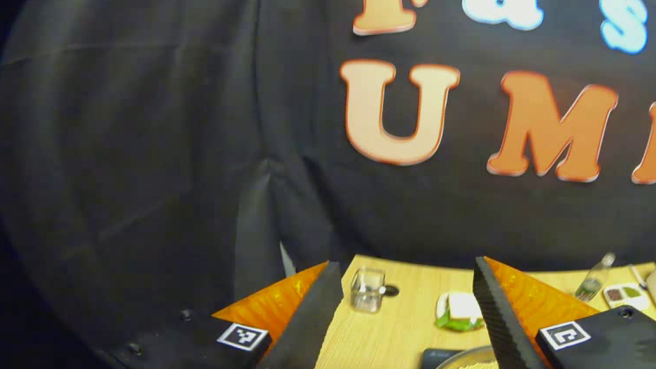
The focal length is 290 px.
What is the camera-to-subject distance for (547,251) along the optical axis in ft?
2.10

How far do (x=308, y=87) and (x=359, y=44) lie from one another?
22.1 cm

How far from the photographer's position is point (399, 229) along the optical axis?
81.9cm

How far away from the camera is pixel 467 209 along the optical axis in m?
0.70

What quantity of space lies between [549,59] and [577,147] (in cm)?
28.4

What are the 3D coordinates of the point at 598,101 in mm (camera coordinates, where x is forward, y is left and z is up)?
(430, -676, 220)

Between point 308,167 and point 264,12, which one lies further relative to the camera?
point 308,167

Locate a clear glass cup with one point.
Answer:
(367, 288)

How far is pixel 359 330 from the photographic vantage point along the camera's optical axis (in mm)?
568

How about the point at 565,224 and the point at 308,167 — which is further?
the point at 308,167

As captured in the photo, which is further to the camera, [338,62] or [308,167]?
[308,167]

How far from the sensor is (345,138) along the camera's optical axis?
811 millimetres

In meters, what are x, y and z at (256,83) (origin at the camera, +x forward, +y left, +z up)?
(0.834, 0.247, 0.352)

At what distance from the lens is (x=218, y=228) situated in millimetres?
774

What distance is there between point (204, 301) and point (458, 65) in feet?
3.33

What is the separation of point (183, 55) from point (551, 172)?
100.0 cm

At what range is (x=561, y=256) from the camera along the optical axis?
0.63 m

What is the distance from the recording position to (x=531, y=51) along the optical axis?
0.47m

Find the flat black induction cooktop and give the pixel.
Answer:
[430,362]
